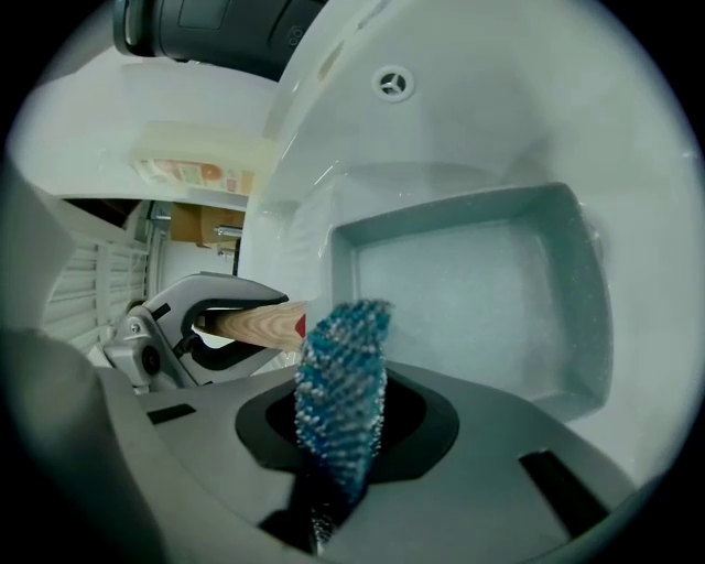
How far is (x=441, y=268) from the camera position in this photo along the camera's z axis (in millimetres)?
123

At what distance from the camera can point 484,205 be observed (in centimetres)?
9.7

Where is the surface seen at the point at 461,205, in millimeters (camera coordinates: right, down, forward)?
(79, -53, 102)

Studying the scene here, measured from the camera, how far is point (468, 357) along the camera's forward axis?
0.337ft

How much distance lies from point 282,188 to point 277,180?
19 mm

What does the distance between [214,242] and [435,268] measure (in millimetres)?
1514

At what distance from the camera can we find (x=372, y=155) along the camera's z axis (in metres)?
0.139

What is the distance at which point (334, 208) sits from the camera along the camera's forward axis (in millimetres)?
170

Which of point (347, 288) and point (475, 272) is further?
point (347, 288)

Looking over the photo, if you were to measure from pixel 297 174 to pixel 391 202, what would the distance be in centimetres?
12.1

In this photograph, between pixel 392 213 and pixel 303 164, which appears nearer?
pixel 392 213

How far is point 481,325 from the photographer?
10.1 centimetres

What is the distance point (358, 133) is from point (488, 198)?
115mm

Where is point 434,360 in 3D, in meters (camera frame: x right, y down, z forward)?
(0.066, 0.065, 0.116)

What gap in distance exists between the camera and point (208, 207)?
38.25 inches

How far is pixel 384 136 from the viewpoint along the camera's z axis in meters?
0.113

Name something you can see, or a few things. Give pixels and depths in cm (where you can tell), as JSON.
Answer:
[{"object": "blue knobbly scrubber", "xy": [342, 397]}, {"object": "pale green rectangular pan", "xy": [475, 288], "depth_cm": 10.7}]
